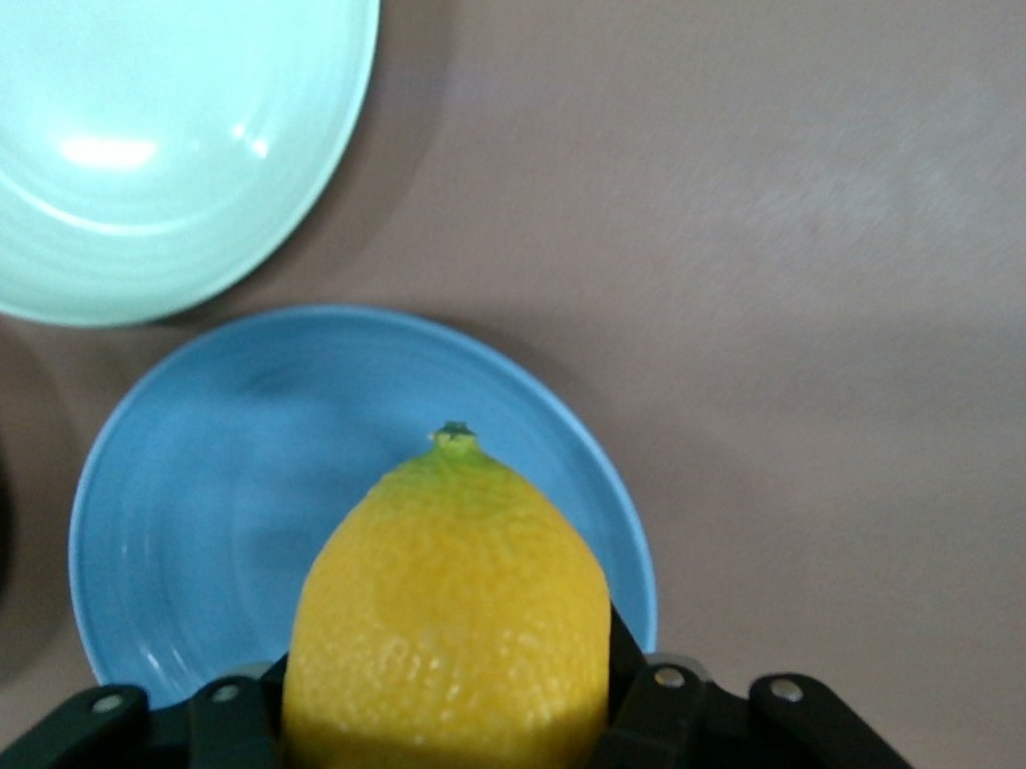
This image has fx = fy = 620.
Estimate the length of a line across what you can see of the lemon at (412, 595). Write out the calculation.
Real size ≈ 5.5 cm
Endpoints: (302, 595), (608, 595)
Size in the image = 608 − 302 = 306 px
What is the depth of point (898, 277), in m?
0.187
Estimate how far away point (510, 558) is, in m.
0.102
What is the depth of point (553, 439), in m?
0.196
